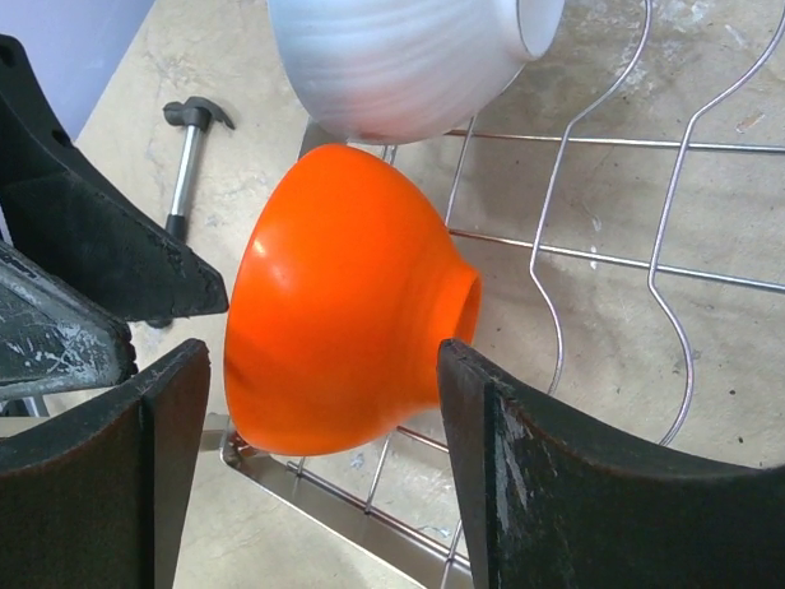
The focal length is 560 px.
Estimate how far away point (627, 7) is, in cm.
24.0
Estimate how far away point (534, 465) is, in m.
0.083
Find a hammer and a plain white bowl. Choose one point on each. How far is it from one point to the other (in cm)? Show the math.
Hammer: at (193, 114), depth: about 38.9 cm
Plain white bowl: at (403, 47), depth: about 16.2 cm
Offset across the image: about 12.9 cm
Depth offset = 38.9 - 16.2 = 22.7 cm
Total distance = sqrt(offset across the image^2 + depth offset^2) = sqrt(12.9^2 + 22.7^2) = 26.1 cm
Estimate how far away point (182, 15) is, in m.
0.442
